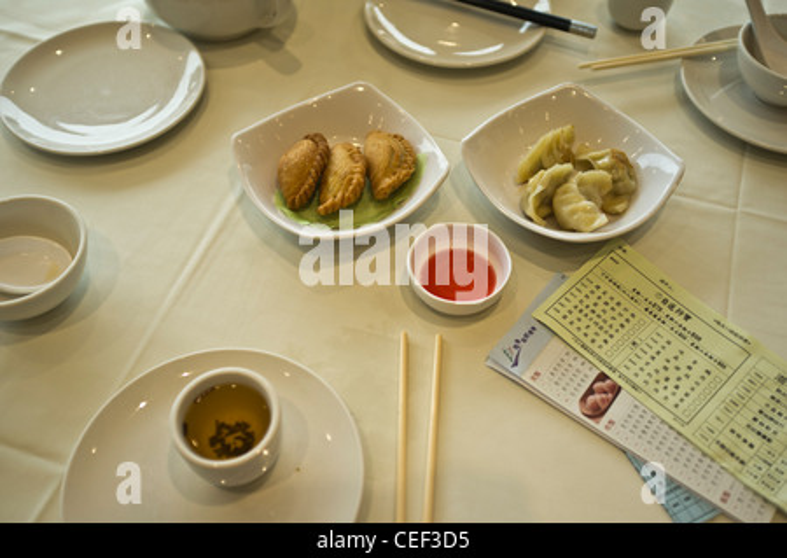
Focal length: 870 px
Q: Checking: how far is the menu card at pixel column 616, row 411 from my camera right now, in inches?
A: 22.5 in
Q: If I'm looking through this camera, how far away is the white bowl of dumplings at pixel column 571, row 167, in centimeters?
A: 65.3 cm
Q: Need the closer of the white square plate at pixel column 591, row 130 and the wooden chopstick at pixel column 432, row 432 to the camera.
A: The wooden chopstick
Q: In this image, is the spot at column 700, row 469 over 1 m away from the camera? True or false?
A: False
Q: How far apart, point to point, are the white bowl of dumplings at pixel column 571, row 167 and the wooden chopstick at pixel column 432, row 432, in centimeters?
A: 23.4 cm
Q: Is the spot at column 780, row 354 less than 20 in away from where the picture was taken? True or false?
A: False
